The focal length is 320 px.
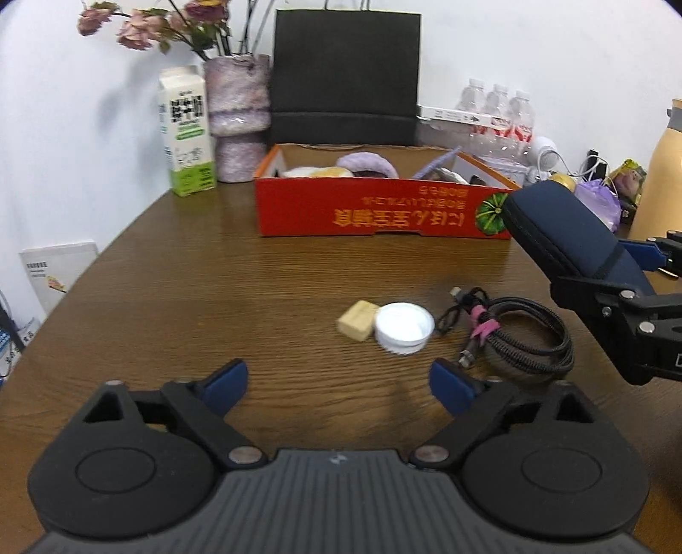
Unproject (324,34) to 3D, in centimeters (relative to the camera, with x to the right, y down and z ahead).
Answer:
(-2.5, -42.1, 41.4)

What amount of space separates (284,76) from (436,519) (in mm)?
580

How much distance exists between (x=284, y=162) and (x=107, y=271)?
343 millimetres

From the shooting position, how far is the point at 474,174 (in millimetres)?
467

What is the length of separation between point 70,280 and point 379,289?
1.01 m

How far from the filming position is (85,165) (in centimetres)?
58.0

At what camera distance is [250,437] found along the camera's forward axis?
160 mm

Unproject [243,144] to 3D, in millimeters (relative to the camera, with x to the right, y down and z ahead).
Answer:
(-171, -250, 513)

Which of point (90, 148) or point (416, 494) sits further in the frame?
point (90, 148)

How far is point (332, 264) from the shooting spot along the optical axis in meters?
0.31

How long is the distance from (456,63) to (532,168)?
0.30 metres

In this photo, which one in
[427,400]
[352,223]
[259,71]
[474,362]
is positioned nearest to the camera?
[427,400]

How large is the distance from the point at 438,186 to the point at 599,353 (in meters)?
0.24

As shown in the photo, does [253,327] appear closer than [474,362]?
No

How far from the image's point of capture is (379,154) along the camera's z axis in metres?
0.52

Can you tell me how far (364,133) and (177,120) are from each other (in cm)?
32.4

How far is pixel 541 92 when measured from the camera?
0.54 metres

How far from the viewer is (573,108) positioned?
1.816ft

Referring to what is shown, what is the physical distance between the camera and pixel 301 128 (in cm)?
50.4

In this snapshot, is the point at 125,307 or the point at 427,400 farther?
the point at 125,307

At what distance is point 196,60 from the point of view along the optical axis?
493 mm

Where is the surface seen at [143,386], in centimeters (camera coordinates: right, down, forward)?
(-13.5, 7.1, 18.1)

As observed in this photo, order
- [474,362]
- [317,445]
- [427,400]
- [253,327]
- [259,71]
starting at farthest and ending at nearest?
1. [259,71]
2. [253,327]
3. [474,362]
4. [427,400]
5. [317,445]
